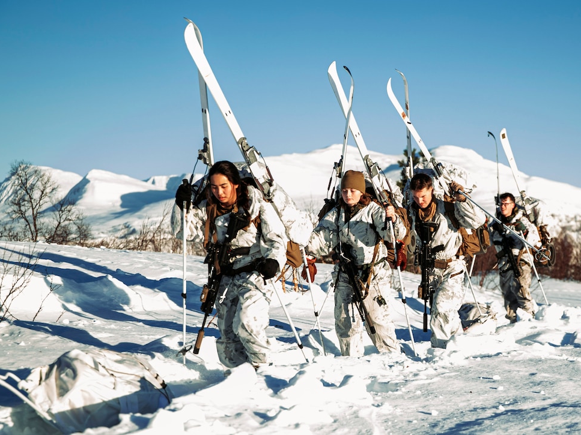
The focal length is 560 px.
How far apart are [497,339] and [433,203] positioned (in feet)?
5.72

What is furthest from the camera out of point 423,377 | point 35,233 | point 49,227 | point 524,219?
point 49,227

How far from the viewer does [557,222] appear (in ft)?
147

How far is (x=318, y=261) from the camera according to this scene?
73.8 ft

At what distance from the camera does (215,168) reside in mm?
4658

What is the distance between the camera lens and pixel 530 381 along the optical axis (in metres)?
4.40

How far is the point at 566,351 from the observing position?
6.03m

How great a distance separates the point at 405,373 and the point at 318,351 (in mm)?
1993

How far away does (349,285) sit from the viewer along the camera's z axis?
6092 mm

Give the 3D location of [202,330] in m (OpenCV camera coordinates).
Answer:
(-0.77, 0.99, 4.91)

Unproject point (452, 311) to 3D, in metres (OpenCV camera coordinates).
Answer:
(1.90, 1.11, 6.52)

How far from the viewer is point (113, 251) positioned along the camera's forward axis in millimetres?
14614

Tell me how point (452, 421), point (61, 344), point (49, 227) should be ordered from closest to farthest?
point (452, 421) < point (61, 344) < point (49, 227)

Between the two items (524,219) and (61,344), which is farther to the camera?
(524,219)

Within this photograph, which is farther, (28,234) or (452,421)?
(28,234)

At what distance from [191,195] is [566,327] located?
5.73 m

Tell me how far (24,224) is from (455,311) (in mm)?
17974

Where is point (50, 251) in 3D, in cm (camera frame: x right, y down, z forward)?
(-541, 77, 1257)

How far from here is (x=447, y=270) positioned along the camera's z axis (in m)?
6.71

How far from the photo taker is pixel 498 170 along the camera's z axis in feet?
33.1

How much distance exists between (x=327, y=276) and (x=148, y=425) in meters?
11.3

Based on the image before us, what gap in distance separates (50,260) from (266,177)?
26.6 feet

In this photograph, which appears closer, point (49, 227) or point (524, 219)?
point (524, 219)
